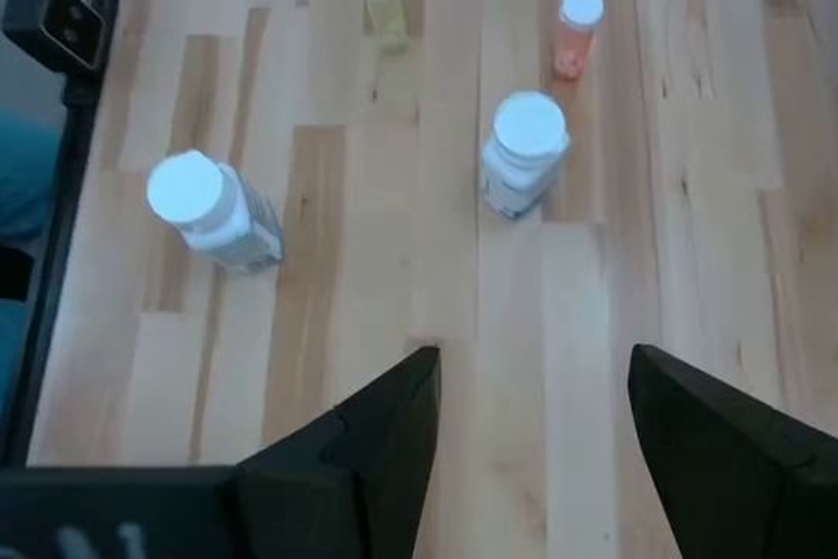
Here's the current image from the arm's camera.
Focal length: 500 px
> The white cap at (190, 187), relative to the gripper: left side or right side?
left
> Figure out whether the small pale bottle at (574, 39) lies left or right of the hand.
right
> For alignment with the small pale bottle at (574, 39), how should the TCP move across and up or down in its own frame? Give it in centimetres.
4.3 right, then 9.0 up
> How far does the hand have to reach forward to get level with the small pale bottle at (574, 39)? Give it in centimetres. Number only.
27.1
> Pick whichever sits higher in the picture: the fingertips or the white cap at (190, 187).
The white cap at (190, 187)
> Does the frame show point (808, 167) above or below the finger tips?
Above
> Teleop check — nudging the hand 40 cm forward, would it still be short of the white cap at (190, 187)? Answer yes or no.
No
